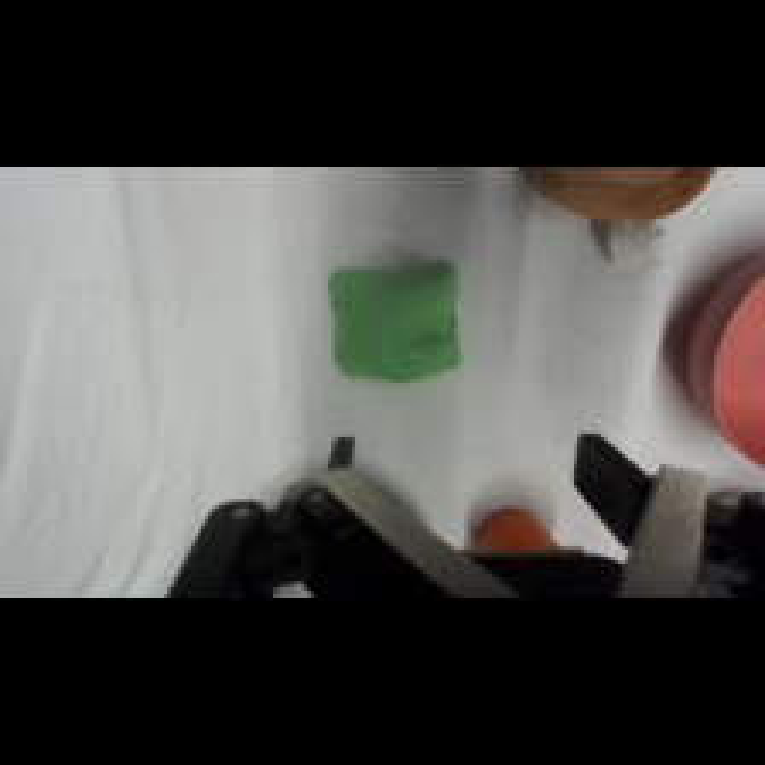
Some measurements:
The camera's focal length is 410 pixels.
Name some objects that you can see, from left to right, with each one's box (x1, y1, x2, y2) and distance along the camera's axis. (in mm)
green cloth: [328, 266, 461, 382], 291 mm
brown wooden bowl: [529, 167, 717, 222], 242 mm
pink bowl: [690, 256, 765, 468], 317 mm

